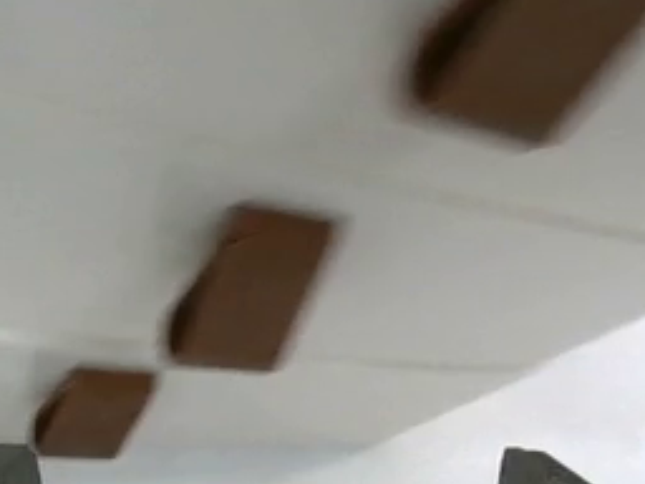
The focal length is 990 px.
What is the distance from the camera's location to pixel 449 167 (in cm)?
15.9

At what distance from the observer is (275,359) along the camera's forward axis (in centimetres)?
18.3

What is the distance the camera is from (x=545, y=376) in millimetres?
395

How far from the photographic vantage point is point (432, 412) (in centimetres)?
30.4

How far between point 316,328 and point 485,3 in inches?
4.27

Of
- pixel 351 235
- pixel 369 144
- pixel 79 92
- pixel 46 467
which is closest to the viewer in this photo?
pixel 79 92

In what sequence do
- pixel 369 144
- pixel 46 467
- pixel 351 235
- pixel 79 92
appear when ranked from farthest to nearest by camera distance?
pixel 46 467
pixel 351 235
pixel 369 144
pixel 79 92

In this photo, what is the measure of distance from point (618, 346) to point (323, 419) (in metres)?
0.192

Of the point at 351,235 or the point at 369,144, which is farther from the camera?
the point at 351,235

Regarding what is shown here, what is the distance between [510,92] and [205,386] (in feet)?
0.445

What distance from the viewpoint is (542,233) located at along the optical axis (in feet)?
0.617

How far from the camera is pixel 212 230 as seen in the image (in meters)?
0.166

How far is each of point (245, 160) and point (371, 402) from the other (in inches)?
5.70

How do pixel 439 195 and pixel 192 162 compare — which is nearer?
pixel 192 162

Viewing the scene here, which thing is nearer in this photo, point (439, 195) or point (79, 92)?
point (79, 92)

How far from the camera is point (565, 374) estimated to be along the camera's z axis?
40.3 centimetres

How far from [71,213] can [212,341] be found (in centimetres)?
3.5

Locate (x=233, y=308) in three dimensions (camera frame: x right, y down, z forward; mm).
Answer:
(-16, 12, 173)

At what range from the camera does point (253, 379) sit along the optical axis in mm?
242

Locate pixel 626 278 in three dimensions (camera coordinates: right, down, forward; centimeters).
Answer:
(6.6, 0.8, 21.7)

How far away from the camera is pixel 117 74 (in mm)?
125

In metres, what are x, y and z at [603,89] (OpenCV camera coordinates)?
(0.039, -0.021, 0.143)

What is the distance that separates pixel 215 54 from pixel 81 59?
0.64 inches
